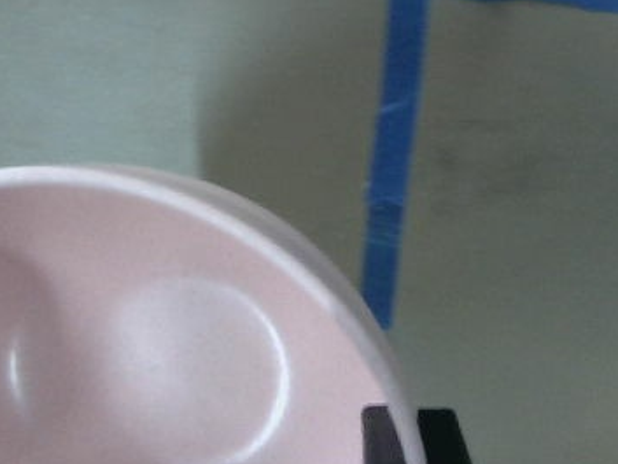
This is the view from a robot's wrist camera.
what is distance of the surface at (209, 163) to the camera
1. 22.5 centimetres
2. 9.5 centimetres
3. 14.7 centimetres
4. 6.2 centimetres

1.

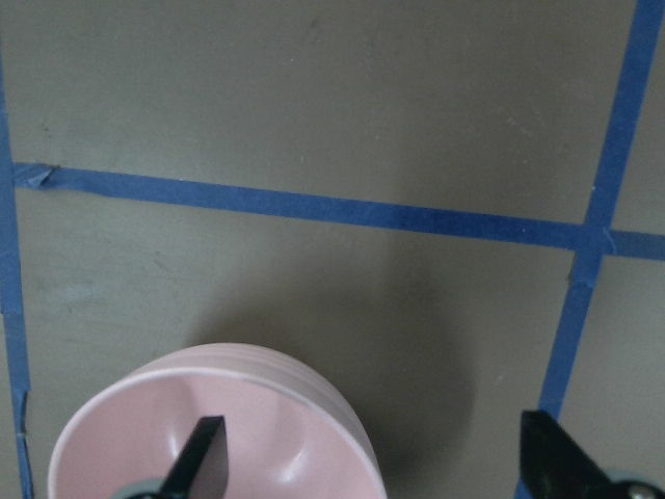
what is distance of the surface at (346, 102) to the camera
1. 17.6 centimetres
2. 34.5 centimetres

1.

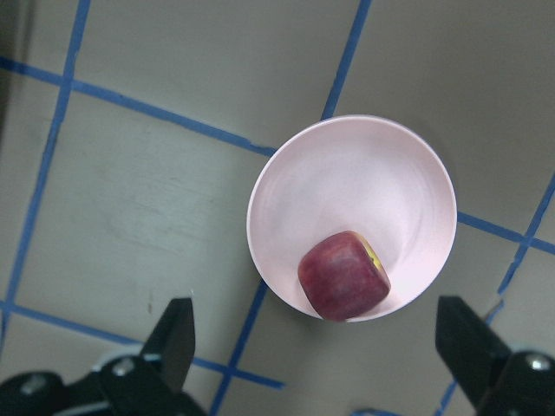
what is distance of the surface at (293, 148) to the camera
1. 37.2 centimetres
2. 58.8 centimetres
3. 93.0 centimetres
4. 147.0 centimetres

1.

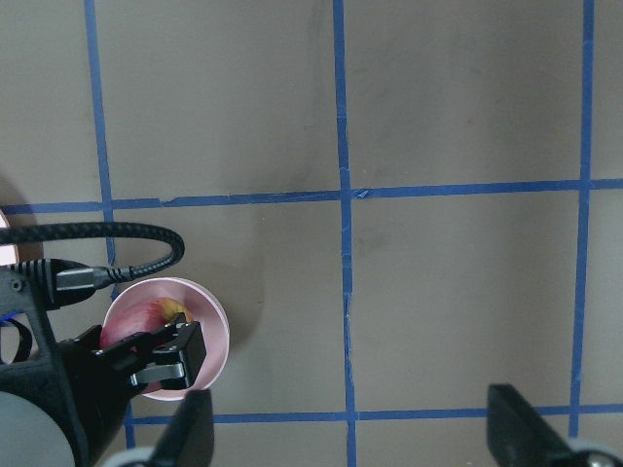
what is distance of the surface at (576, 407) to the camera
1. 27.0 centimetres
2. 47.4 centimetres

2.

